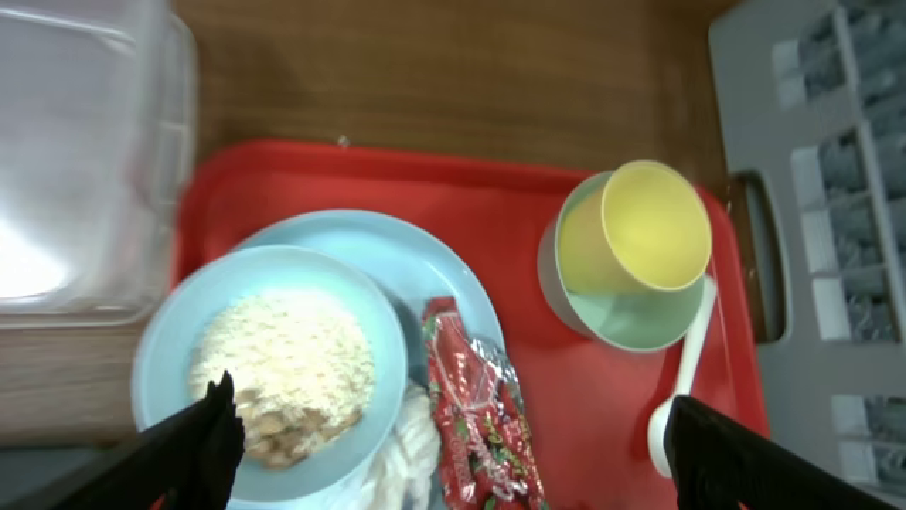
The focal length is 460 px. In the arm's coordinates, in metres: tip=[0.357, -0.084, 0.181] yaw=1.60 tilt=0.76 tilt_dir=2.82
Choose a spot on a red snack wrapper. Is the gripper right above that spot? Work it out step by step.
Red snack wrapper: at (489, 472)
Going straight down, the gripper lands at: (355, 388)
Error right in the picture ≈ 0.076 m
Error up in the picture ≈ -0.045 m
Picture right, in the arm's axes = (cos(yaw), sin(yaw)) = (cos(1.60), sin(1.60)) = (-0.029, 1.000)
Picture up, in the arm's axes = (-sin(yaw), cos(yaw)) = (-1.000, -0.029)
Move = error right × picture right + error up × picture up = 0.076 × (-0.029, 1.000) + (-0.045) × (-1.000, -0.029) = (0.043, 0.077) m
Target = tip + move = (0.357, -0.084) + (0.043, 0.077) = (0.400, -0.007) m
Distance to move = √(0.043² + 0.077²) = 0.088 m
Lined up (within 0.02 m)? 0.088 ≥ 0.02, so no
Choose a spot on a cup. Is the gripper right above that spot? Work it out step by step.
Cup: at (633, 242)
Going straight down, the gripper lands at: (355, 388)
Error right in the picture ≈ 0.147 m
Error up in the picture ≈ 0.083 m
Picture right, in the arm's axes = (cos(yaw), sin(yaw)) = (cos(1.60), sin(1.60)) = (-0.029, 1.000)
Picture up, in the arm's axes = (-sin(yaw), cos(yaw)) = (-1.000, -0.029)
Move = error right × picture right + error up × picture up = 0.147 × (-0.029, 1.000) + 0.083 × (-1.000, -0.029) = (-0.087, 0.145) m
Target = tip + move = (0.357, -0.084) + (-0.087, 0.145) = (0.270, 0.061) m
Distance to move = √((-0.087)² + 0.145²) = 0.169 m
Lined up (within 0.02 m)? 0.169 ≥ 0.02, so no
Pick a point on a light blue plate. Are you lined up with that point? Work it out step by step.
Light blue plate: at (416, 269)
Going straight down, the gripper lands at: (355, 388)
Error right in the picture ≈ 0.036 m
Error up in the picture ≈ 0.073 m
Picture right, in the arm's axes = (cos(yaw), sin(yaw)) = (cos(1.60), sin(1.60)) = (-0.029, 1.000)
Picture up, in the arm's axes = (-sin(yaw), cos(yaw)) = (-1.000, -0.029)
Move = error right × picture right + error up × picture up = 0.036 × (-0.029, 1.000) + 0.073 × (-1.000, -0.029) = (-0.074, 0.034) m
Target = tip + move = (0.357, -0.084) + (-0.074, 0.034) = (0.283, -0.050) m
Distance to move = √((-0.074)² + 0.034²) = 0.081 m
Lined up (within 0.02 m)? 0.081 ≥ 0.02, so no
